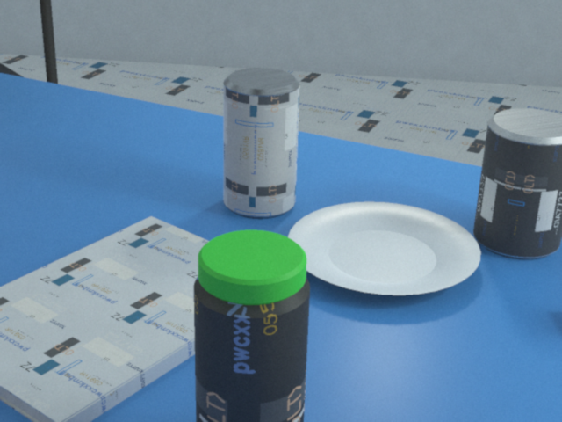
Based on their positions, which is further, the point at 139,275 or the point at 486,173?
the point at 486,173

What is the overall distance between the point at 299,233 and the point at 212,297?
306 mm

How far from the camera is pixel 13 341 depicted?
629 millimetres

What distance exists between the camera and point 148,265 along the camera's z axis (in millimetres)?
724

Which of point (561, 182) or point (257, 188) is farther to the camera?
point (257, 188)

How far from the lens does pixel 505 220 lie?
76.1cm

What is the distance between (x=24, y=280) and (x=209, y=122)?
38.6 centimetres

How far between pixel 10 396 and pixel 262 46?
9.414ft

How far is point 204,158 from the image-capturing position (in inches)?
37.26

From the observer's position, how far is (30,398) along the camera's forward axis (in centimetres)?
57.5

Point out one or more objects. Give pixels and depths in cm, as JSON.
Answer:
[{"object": "jar", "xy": [251, 329], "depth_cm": 47.0}, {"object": "can", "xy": [260, 141], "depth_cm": 79.1}]

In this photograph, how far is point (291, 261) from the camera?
1.574 ft

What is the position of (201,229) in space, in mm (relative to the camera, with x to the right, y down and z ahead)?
(-69, 16, 808)

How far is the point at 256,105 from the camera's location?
2.546 ft

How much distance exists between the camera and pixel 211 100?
3.09 metres

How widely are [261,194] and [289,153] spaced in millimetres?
44

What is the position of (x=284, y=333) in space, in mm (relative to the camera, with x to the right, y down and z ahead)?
(2, 63, 478)

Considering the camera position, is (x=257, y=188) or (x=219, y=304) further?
(x=257, y=188)
